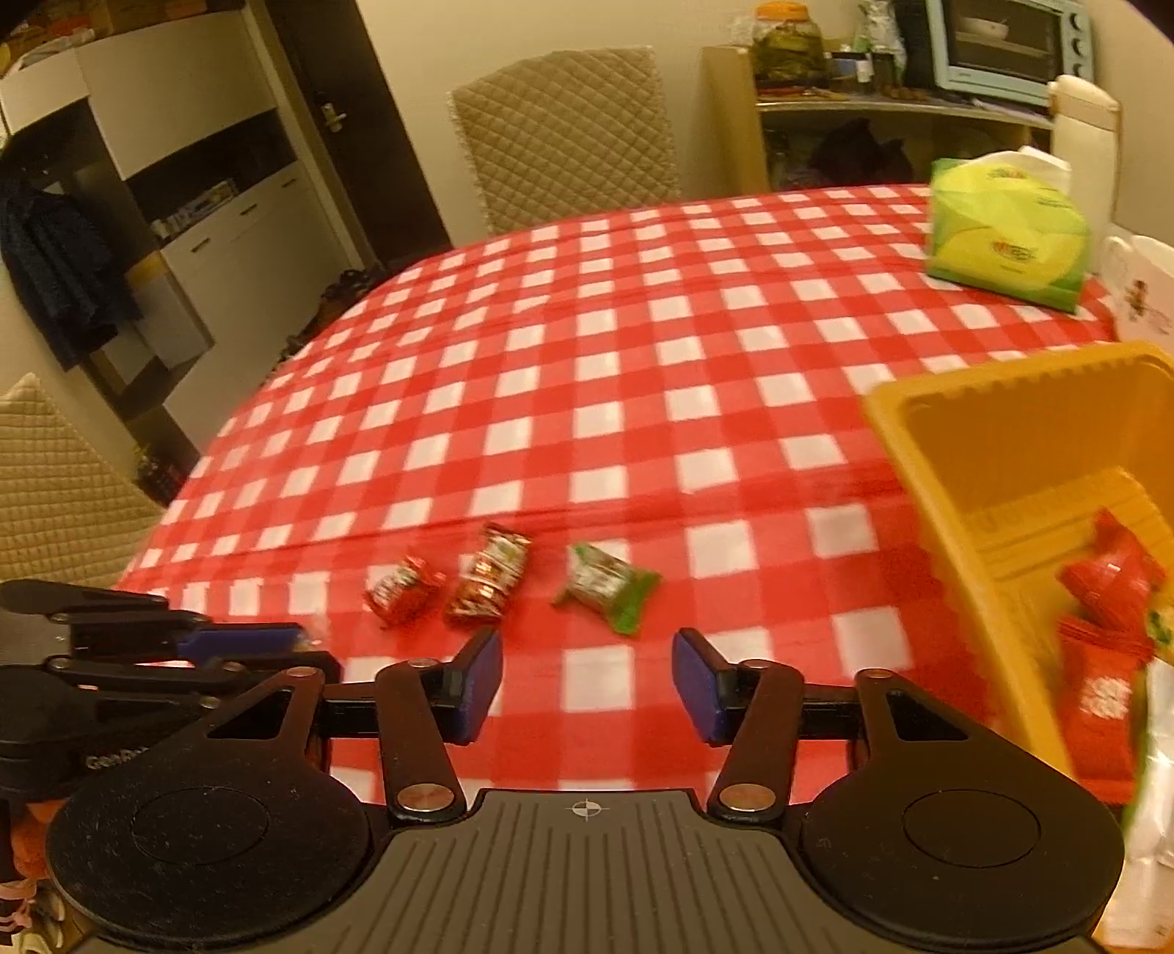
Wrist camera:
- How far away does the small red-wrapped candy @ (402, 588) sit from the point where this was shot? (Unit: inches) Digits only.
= 9.7
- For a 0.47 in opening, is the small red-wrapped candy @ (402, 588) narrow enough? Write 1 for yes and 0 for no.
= 0
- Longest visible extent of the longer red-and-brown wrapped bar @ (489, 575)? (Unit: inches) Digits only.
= 1.7
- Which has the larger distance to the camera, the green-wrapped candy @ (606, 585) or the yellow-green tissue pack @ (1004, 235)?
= yellow-green tissue pack
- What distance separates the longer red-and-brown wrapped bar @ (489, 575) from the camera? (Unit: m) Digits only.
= 0.242
